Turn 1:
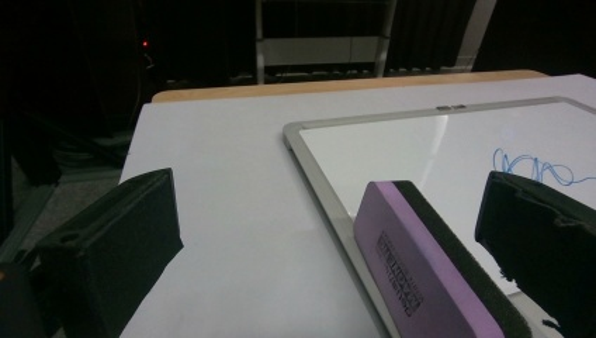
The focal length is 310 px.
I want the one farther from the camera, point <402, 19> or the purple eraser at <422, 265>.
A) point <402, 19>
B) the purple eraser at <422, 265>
A
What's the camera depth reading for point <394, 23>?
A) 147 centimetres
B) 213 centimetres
B
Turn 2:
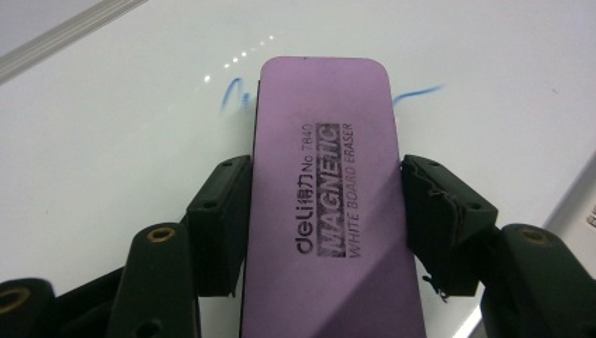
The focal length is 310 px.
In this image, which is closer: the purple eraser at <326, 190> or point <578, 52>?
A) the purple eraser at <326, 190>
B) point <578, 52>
A
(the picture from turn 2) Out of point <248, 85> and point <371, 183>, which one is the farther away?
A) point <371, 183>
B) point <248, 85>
B
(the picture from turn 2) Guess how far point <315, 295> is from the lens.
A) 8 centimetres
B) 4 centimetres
A
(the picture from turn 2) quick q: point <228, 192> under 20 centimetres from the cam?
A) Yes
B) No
A
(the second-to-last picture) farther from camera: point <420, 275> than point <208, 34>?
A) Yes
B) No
B
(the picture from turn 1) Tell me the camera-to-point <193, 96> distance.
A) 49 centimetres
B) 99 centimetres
A
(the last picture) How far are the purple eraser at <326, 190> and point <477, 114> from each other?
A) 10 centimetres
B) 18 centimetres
A
